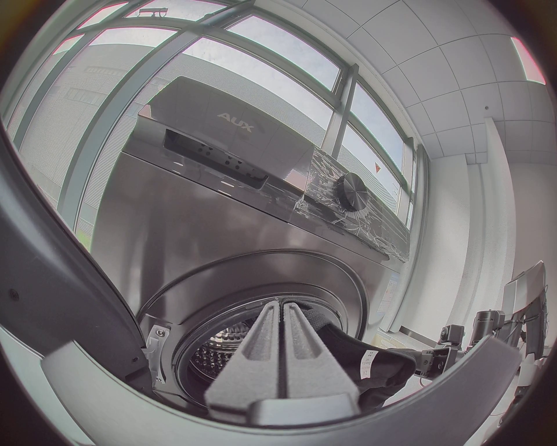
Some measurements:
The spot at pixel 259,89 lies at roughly 90.2 cm from the camera.
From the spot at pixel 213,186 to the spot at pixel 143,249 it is 10.2 cm.
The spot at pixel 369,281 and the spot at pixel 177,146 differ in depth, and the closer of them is the spot at pixel 177,146.
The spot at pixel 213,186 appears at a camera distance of 14.8 cm.
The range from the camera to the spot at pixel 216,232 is 15.2 cm.
